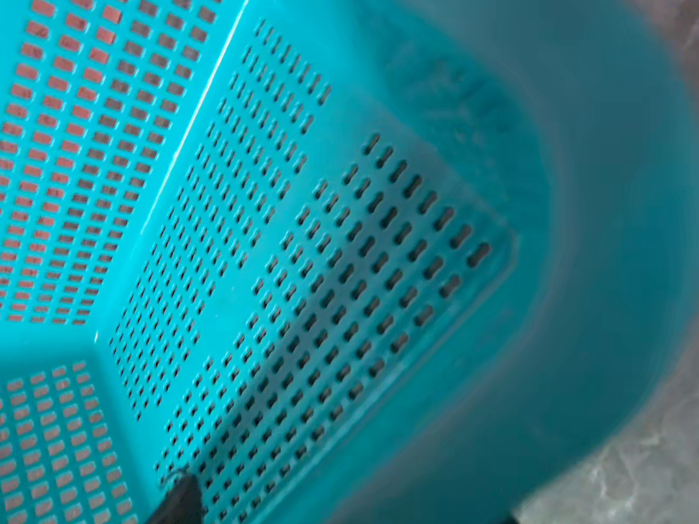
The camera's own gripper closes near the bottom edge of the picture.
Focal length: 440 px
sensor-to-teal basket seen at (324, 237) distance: 7.7 inches.
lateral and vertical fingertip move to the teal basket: 0.0 inches to the left, 0.3 inches up.
